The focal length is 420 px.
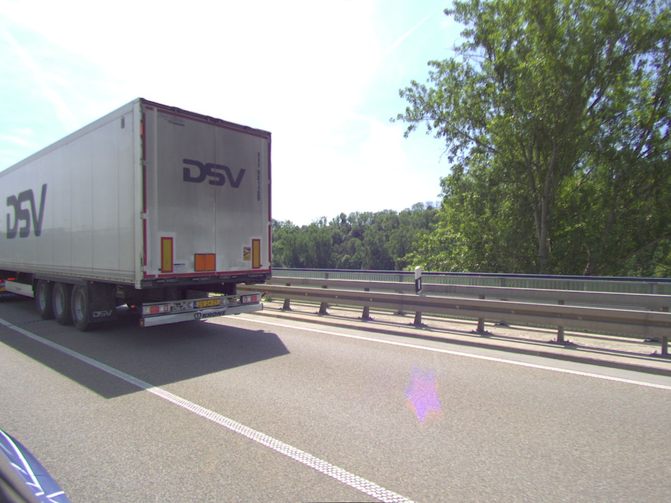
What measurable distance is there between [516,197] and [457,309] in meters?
14.7

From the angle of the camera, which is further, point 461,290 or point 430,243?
point 430,243

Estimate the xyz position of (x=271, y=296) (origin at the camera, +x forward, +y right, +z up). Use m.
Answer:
(7.01, -1.05, -0.73)

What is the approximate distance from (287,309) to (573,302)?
21.3ft

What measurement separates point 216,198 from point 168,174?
0.71 metres

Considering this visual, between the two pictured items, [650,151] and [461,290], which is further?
[650,151]

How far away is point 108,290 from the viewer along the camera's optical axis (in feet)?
24.8

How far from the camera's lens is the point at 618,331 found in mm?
6699

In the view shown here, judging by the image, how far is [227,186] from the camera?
6.08 m

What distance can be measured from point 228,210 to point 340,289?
3.86m

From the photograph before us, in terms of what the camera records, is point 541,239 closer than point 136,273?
No

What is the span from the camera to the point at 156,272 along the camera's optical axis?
20.7 feet

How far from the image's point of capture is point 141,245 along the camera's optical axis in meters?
6.53

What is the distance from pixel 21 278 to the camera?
1299 centimetres

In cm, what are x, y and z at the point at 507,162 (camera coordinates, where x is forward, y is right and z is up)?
(2122, 889, 444)

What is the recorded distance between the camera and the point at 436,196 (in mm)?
30710

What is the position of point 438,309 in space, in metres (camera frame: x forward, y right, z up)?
(7.60, 1.89, -1.04)

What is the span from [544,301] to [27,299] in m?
14.3

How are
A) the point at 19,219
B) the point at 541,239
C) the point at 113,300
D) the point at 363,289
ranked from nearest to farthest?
the point at 113,300 → the point at 363,289 → the point at 19,219 → the point at 541,239

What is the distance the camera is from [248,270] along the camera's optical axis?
637 cm

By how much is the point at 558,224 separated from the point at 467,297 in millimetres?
20470

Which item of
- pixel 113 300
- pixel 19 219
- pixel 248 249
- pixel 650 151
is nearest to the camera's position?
pixel 248 249

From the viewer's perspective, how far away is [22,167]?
11358 millimetres
